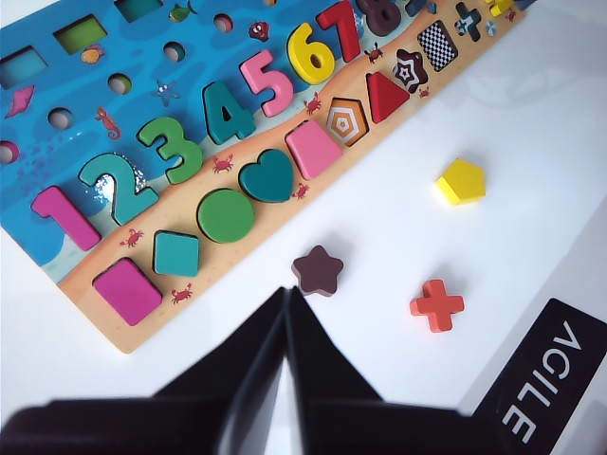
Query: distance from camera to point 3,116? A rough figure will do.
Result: roughly 9 inches
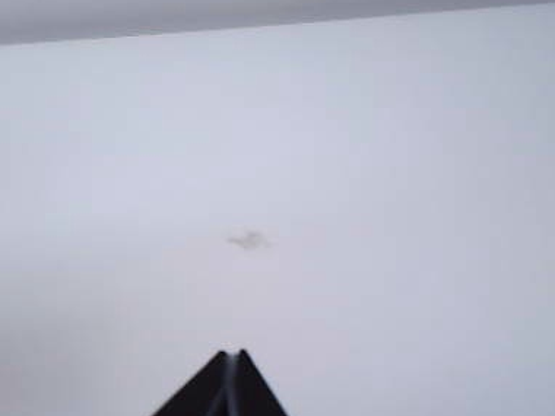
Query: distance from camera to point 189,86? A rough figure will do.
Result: roughly 19 inches
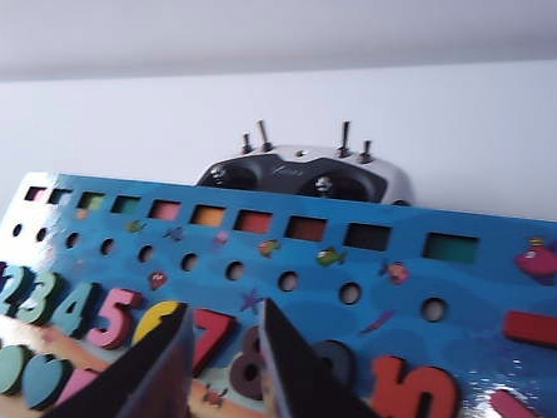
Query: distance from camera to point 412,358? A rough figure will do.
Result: roughly 11 inches
